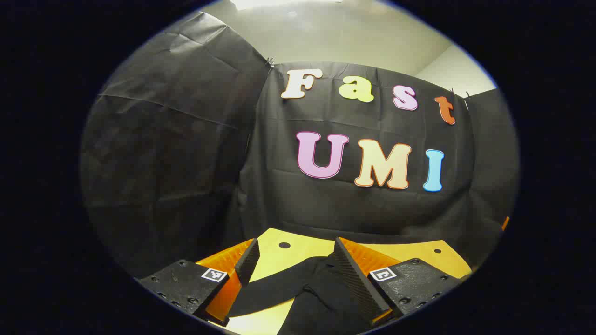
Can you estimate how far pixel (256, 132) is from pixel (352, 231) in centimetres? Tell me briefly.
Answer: About 93.6 cm.
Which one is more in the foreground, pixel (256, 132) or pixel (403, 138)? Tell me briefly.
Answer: The nearer one is pixel (403, 138).
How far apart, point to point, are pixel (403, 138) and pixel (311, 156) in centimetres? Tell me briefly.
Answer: 59.4 cm
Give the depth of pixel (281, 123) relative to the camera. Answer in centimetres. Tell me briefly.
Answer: That's 92.3 cm.
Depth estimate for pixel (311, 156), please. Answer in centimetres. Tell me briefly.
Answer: Depth: 85.7 cm.
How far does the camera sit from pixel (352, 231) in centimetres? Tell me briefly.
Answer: About 77.1 cm from the camera.
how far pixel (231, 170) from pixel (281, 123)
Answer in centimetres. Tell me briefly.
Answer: Just about 46.4 cm.
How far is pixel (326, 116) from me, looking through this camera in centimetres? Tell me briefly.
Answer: 84.8 cm or so.
